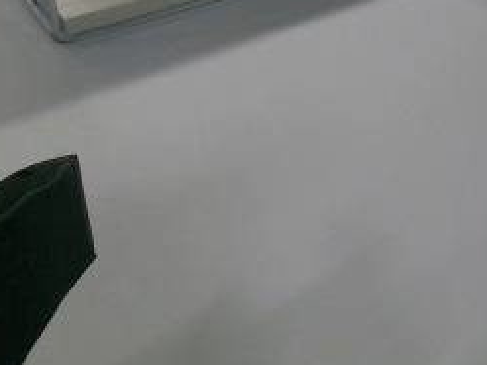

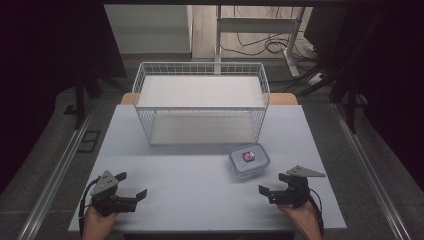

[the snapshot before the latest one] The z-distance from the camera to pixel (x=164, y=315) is 13.9cm.
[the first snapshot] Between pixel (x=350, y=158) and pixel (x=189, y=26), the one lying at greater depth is pixel (x=189, y=26).
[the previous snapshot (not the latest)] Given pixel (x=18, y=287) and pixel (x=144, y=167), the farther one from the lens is pixel (x=144, y=167).
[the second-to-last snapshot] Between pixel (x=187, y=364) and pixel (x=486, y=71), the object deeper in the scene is pixel (x=486, y=71).
